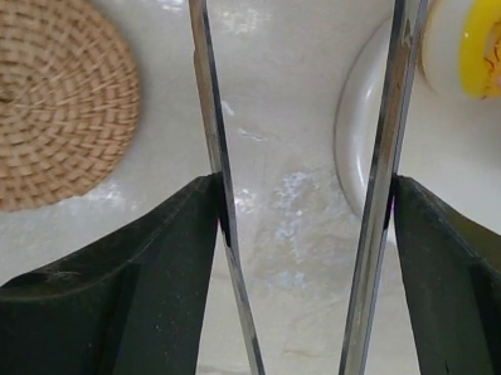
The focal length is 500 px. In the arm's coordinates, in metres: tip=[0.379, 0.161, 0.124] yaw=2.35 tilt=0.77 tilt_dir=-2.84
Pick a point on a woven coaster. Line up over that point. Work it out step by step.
Woven coaster: pixel (19, 77)
Where the gripper would land: (221, 122)
Error right in the image ≈ -0.083 m
Error up in the image ≈ 0.028 m
Image right, in the arm's axes = (cos(yaw), sin(yaw)) = (cos(2.35), sin(2.35)) = (-0.703, 0.711)
Image up, in the arm's axes = (-sin(yaw), cos(yaw)) = (-0.711, -0.703)
Move = error right × image right + error up × image up = -0.083 × (-0.703, 0.711) + 0.028 × (-0.711, -0.703) = (0.038, -0.079) m
Goal = tip + move = (0.379, 0.161) + (0.038, -0.079) = (0.417, 0.082) m
Distance to move = √(0.038² + (-0.079)²) = 0.088 m
Lined up to begin with (within 0.02 m)? 0.088 ≥ 0.02, so no
